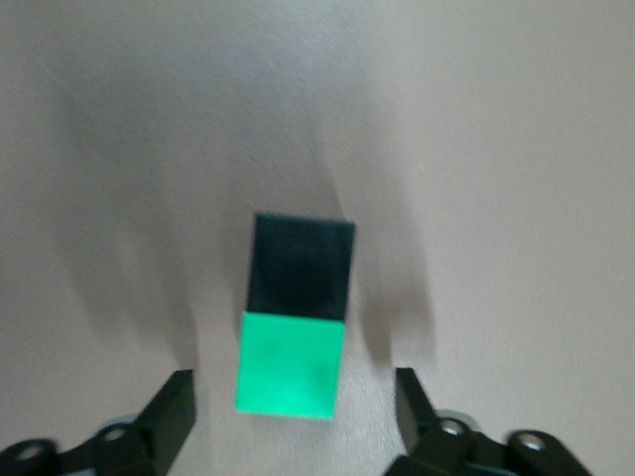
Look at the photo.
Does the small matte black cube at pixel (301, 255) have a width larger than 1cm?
Yes
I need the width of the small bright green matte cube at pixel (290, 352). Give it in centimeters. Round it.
3cm wide.
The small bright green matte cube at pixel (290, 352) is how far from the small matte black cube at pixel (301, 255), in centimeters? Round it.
Roughly 3cm.
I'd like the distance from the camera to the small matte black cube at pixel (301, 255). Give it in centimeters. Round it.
The small matte black cube at pixel (301, 255) sits about 12cm away.
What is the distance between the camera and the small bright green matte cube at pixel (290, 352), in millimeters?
Depth: 121mm.
